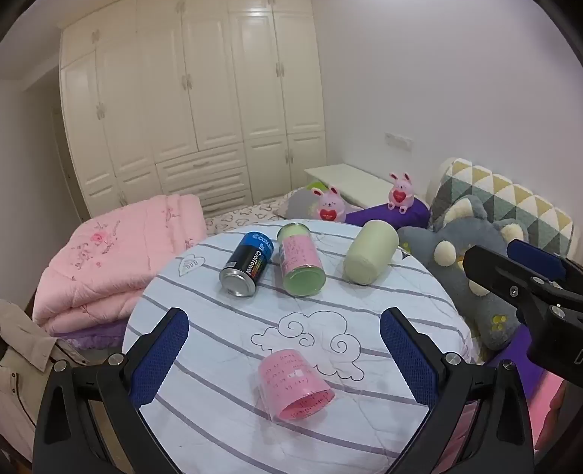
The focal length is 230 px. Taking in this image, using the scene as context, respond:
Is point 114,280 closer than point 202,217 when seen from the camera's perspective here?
Yes

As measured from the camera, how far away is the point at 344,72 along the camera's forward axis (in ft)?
4.738

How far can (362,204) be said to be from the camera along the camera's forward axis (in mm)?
1199

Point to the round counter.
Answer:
(220, 439)

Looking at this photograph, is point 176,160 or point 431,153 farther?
point 176,160

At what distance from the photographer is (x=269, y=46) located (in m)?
1.476

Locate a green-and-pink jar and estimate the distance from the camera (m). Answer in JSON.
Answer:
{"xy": [300, 260], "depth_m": 0.342}

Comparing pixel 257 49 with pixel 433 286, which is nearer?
pixel 433 286

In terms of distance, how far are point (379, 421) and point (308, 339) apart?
0.484 ft

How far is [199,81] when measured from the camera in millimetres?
1444

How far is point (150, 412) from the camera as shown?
18.4 cm

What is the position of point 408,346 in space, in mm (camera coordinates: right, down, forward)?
(48, 43, 78)

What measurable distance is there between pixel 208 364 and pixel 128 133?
1.949 metres

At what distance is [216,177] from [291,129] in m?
0.789

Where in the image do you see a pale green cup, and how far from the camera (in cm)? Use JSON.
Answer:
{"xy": [370, 252], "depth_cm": 35.2}

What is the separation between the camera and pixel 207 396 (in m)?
0.217

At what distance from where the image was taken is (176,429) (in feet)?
0.561

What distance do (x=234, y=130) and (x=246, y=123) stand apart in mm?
116

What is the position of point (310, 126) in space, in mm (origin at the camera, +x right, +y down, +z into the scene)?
(178, -1022, 1970)

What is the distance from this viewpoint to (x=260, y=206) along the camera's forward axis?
1.650 m
